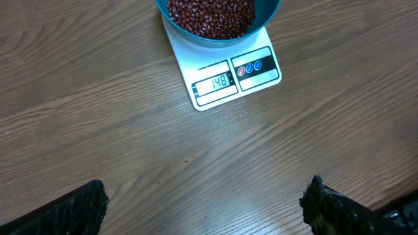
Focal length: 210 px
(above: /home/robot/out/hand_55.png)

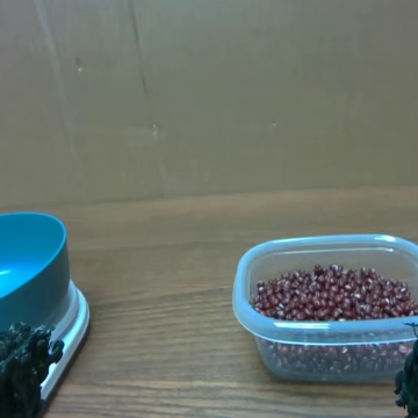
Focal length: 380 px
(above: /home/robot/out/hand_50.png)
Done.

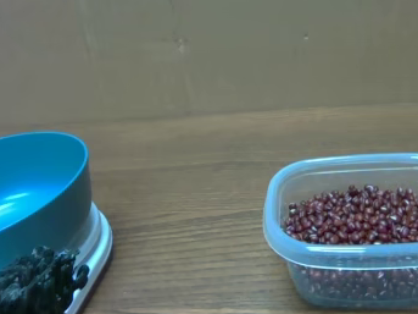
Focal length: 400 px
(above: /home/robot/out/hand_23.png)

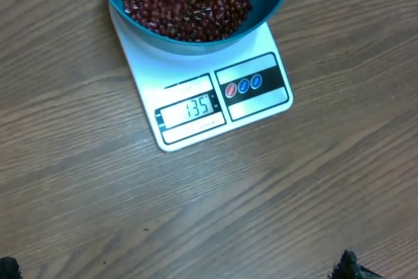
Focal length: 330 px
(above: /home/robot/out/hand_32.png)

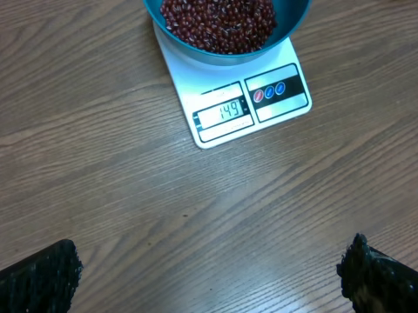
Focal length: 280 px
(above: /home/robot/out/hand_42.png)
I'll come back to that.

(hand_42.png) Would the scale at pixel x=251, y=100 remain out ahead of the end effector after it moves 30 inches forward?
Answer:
no
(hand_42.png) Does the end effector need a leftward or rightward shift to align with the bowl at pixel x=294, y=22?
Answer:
Right, judging by the image.
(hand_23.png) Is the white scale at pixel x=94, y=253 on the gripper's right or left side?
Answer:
For the white scale at pixel x=94, y=253, it's left.
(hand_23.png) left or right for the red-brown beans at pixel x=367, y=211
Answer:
Should be right.
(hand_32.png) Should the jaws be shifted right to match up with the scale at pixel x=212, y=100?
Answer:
yes
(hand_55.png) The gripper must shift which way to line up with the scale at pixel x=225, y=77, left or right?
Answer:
The answer is right.
